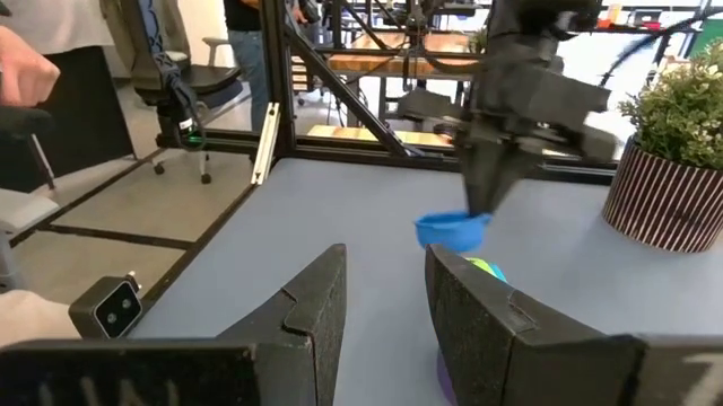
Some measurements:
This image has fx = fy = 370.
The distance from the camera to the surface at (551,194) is 0.6 meters.
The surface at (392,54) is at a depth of 1.5 meters.
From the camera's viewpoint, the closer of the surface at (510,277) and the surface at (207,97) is the surface at (510,277).
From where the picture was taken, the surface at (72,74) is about 2.3 meters away.
